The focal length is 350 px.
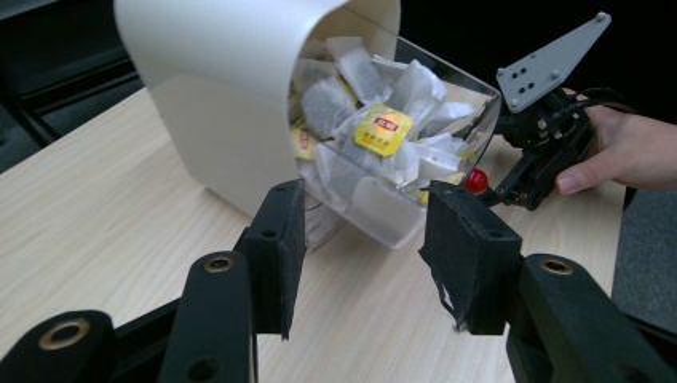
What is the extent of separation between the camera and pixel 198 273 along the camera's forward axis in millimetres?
67

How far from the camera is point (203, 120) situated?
0.831ft

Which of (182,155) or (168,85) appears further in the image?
(182,155)

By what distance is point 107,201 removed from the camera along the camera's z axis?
0.37 m

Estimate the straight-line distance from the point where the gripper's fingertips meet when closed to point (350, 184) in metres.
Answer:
0.10

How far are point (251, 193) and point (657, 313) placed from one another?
3.840 ft

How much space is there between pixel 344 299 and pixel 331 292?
0.01m

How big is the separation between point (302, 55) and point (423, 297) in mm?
223

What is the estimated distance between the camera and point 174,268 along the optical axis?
318 mm

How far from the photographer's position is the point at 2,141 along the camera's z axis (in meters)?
1.34

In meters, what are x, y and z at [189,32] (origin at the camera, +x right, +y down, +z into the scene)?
(-0.088, -0.094, 0.202)

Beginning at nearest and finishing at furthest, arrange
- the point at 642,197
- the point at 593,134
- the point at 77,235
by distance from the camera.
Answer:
the point at 593,134, the point at 77,235, the point at 642,197

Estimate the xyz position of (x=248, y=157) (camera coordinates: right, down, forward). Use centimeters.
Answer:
(-6.5, -2.5, 24.8)

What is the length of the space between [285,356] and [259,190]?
13.2 centimetres

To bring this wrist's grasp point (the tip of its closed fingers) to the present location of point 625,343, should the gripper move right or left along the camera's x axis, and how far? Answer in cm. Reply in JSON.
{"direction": "right", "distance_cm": 3.3}

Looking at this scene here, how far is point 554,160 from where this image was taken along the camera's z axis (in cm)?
28.7

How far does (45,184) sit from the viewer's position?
1.258 feet

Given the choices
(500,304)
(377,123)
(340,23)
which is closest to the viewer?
(500,304)

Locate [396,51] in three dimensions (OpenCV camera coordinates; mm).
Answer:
(44, -107, 263)

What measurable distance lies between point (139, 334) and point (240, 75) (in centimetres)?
15.9

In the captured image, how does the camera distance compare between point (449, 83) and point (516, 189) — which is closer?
point (449, 83)

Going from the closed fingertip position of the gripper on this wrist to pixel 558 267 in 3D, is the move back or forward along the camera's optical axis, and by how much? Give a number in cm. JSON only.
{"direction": "back", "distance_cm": 4.4}

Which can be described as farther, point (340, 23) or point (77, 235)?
point (77, 235)

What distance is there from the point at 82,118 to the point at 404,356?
1.61 m

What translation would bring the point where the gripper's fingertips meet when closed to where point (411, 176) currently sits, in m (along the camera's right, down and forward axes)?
(0.036, -0.017, 0.107)

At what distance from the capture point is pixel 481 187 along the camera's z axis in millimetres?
319

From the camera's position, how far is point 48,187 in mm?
380
